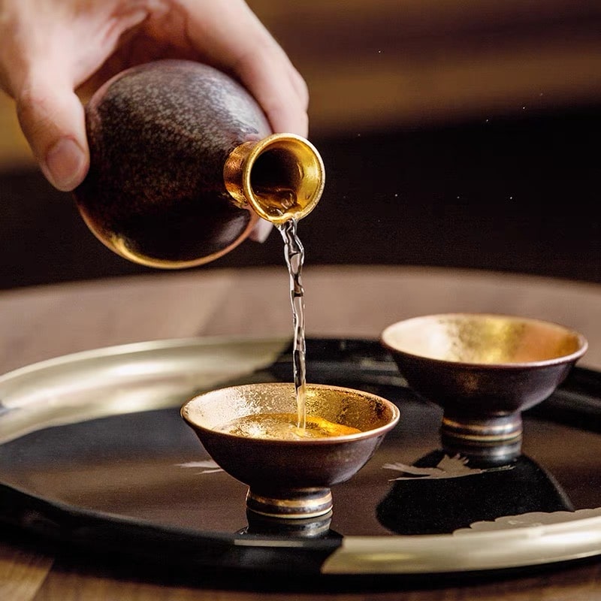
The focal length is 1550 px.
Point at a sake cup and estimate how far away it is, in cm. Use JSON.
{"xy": [297, 457], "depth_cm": 54.7}
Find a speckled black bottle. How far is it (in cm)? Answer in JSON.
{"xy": [184, 164], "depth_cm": 67.3}
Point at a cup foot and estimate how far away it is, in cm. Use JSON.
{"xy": [291, 503], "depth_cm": 56.6}
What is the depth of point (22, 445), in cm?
66.3
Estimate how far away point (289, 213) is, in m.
0.657
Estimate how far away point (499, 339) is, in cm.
72.2
